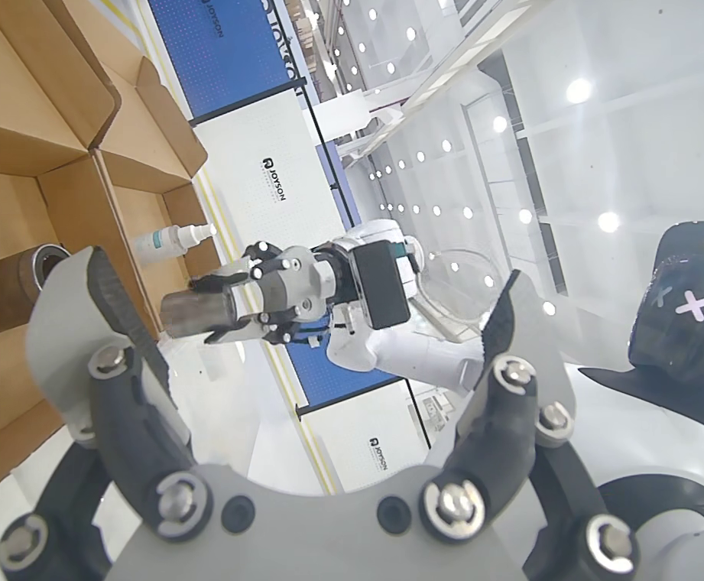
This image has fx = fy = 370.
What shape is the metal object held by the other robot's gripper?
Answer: It is cylindrical.
In the actual world, the point at (455, 73) is how far from the bushing seen at (1, 293)?
Answer: 512 centimetres
Distance from the point at (612, 141) to the white bottle seen at (171, 240)?
Answer: 415 centimetres
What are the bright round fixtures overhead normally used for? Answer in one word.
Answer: Lighting
Work out how far the sleeve seen at (199, 313) is from the point at (326, 484).
Answer: 407 centimetres
How far is the point at (624, 37) from where the picture was taken?
Answer: 289 centimetres
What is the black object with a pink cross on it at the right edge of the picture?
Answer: It looks like a black cap with a brim.
